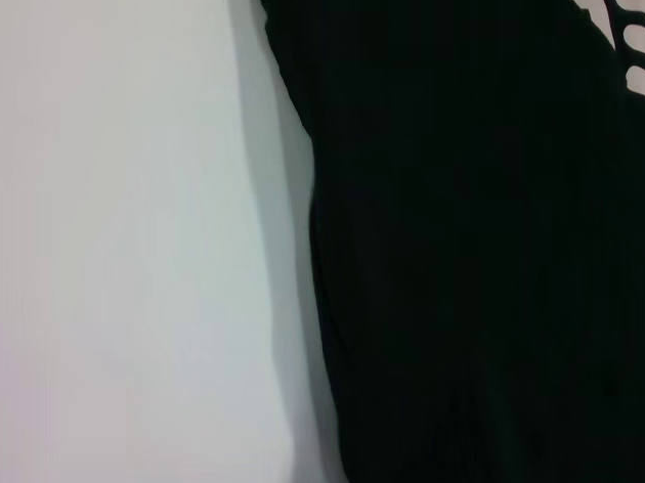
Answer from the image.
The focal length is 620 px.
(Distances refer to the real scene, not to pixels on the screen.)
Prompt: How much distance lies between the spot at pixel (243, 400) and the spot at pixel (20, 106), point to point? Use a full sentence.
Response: A string stretched from the spot at pixel (243, 400) to the spot at pixel (20, 106) would measure 3.9 inches.

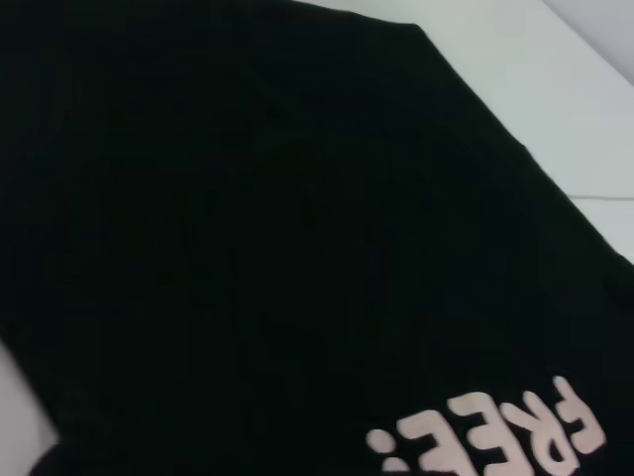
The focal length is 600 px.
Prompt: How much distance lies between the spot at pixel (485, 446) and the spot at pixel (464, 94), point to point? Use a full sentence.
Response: A string stretched from the spot at pixel (485, 446) to the spot at pixel (464, 94) would measure 15.7 inches.

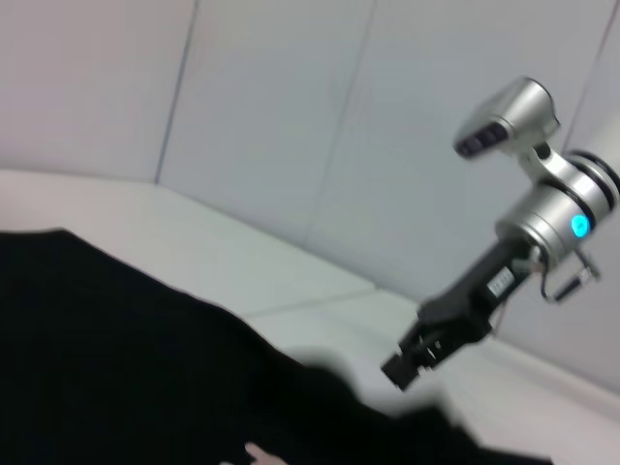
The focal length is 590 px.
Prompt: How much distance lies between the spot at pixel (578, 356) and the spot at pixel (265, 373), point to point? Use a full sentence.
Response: A string stretched from the spot at pixel (578, 356) to the spot at pixel (265, 373) would measure 20.4 inches.

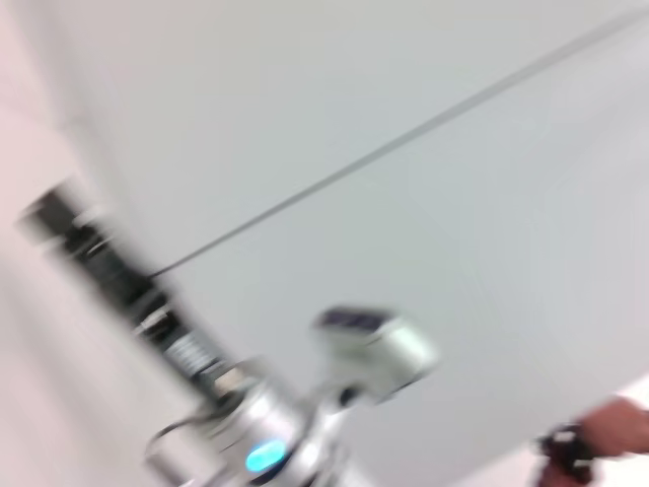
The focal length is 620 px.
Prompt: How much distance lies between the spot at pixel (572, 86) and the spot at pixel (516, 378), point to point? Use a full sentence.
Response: A string stretched from the spot at pixel (572, 86) to the spot at pixel (516, 378) would measure 13.5 inches.

